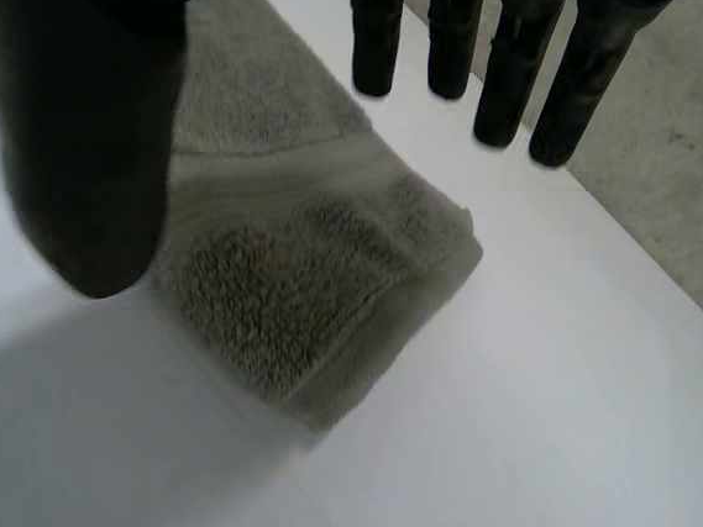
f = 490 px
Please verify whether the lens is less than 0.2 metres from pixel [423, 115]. Nope.
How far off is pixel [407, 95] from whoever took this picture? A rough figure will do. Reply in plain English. Pixel [407, 95] lies at roughly 0.43 metres from the camera.
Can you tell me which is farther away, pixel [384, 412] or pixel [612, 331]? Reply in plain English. Of pixel [384, 412] and pixel [612, 331], the one with the larger depth is pixel [612, 331].
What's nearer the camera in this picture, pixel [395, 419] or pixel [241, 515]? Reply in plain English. Comparing how far pixel [395, 419] and pixel [241, 515] are from the camera, the nearer is pixel [241, 515].
